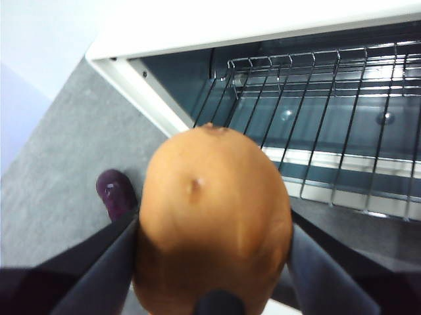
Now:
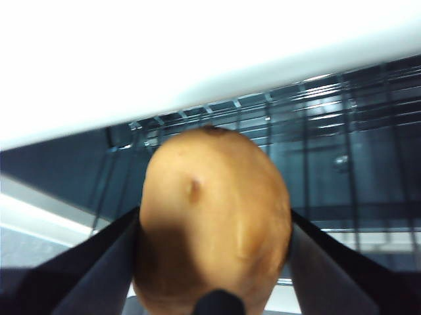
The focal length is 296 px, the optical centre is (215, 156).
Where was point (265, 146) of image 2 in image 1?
[326, 97]
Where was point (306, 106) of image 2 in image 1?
[365, 70]
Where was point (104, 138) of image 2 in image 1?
[206, 71]
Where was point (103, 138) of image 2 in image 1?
[206, 71]
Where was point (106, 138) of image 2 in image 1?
[207, 71]
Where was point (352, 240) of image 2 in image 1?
[374, 165]
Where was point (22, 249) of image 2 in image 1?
[119, 150]
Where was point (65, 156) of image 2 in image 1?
[183, 76]
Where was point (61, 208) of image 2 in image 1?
[177, 109]
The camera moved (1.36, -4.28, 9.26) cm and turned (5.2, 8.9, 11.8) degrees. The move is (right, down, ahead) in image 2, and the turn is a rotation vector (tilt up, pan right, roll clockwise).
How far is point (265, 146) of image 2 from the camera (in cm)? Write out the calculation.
Same point in image 1: (326, 97)
Lens distortion: small
Corrected for the turn = (326, 97) rotated by (-5.2, -8.9, -11.8) degrees = (264, 111)
Disparity in y = 111 − 146 = -35 px
Pixels from centre = 111 − 156 = -45 px
Depth = (focal length × move down − pixels from centre × move ahead) ÷ disparity = (296 × (-4.28) − (-45) × 9.26) ÷ (-35) = (-1266.88 − (-416.7)) ÷ (-35) = -850.18 ÷ (-35) = 24.3 cm
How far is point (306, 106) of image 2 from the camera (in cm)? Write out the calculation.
Same point in image 1: (365, 70)
Lens distortion: small
Corrected for the turn = (365, 70) rotated by (-5.2, -8.9, -11.8) degrees = (292, 81)
Disparity in y = 81 − 106 = -25 px
Pixels from centre = 81 − 156 = -75 px
Depth = (focal length × move down − pixels from centre × move ahead) ÷ disparity = (296 × (-4.28) − (-75) × 9.26) ÷ (-25) = (-1266.88 − (-694.5)) ÷ (-25) = -572.38 ÷ (-25) = 22.9 cm
